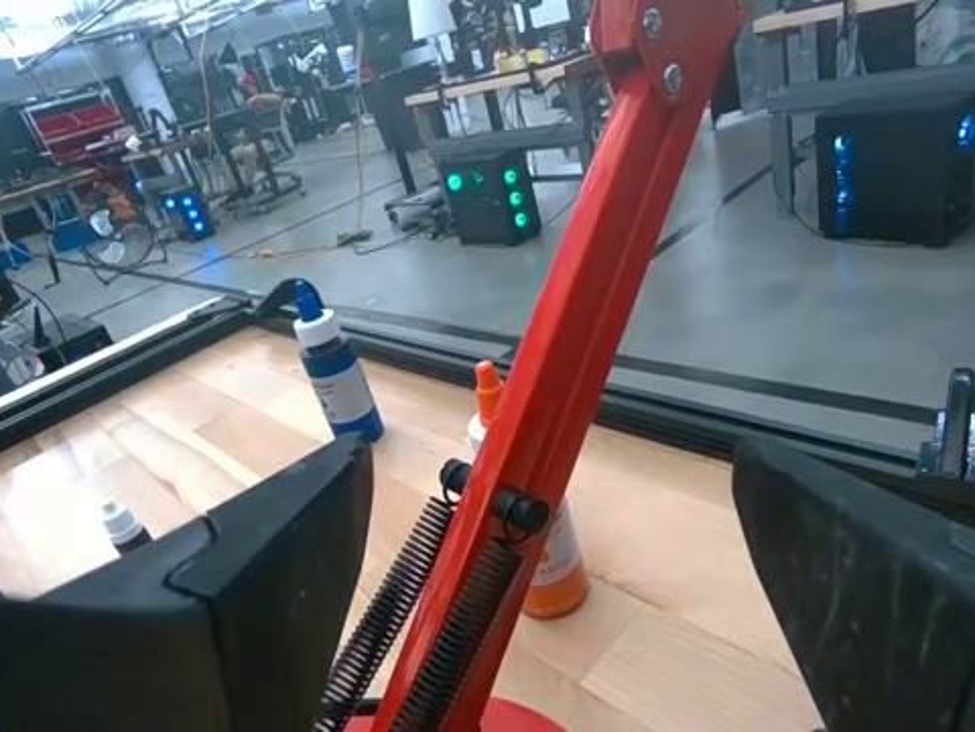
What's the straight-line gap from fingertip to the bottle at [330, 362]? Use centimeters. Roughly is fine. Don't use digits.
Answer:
Thirty-four centimetres
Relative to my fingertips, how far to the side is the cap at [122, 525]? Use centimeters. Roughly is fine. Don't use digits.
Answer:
Twenty-three centimetres left
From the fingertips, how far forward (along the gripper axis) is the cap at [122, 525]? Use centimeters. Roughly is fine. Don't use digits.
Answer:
Twenty-three centimetres
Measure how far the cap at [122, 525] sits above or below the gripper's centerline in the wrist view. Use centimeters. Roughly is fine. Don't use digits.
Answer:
Seventeen centimetres down
